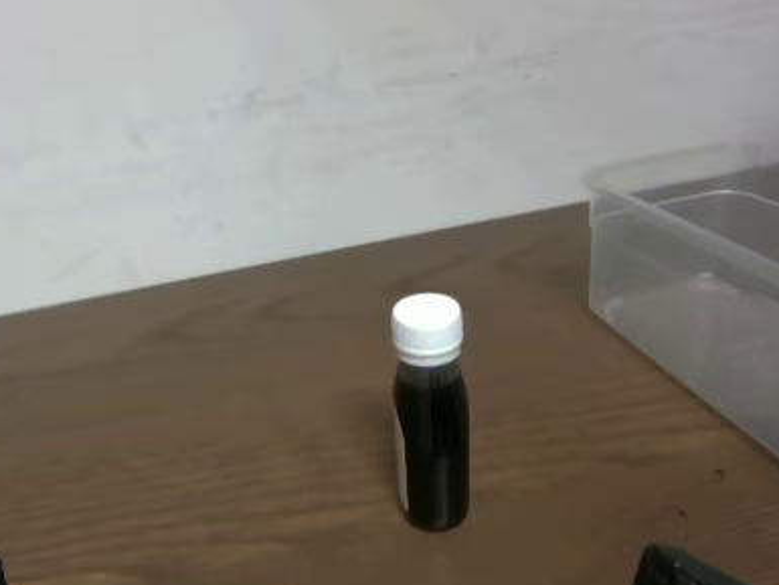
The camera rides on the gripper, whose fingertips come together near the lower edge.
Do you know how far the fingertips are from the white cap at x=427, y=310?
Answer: Distance is 19.8 centimetres.
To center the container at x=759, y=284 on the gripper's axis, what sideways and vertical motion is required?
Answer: To line the gripper up with the container at x=759, y=284 in its own frame, it should move 21.7 centimetres to the right and 3.7 centimetres down.
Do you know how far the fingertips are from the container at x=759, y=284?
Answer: Distance is 31.3 centimetres.
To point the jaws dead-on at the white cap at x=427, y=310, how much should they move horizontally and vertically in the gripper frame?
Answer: It's 5.3 centimetres to the right and 3.6 centimetres down.
